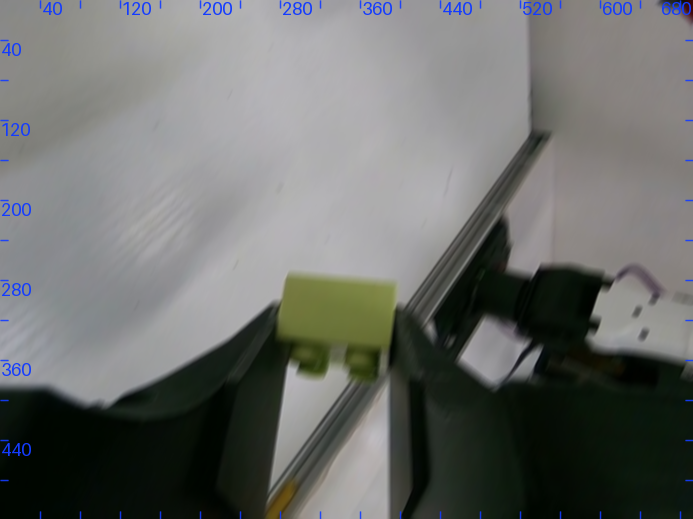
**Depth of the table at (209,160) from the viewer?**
Somewhere near 239 mm.

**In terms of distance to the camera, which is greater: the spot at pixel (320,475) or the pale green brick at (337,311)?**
The spot at pixel (320,475) is more distant.

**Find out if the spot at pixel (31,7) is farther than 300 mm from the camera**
no

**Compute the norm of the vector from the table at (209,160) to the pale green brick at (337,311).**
Straight line: 142 mm.

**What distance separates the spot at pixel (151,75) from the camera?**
About 205 mm.

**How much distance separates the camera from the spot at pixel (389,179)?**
Approximately 374 mm.

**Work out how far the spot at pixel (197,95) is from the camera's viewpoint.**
That's 225 mm.

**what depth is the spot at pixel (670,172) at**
Estimated at 611 mm.

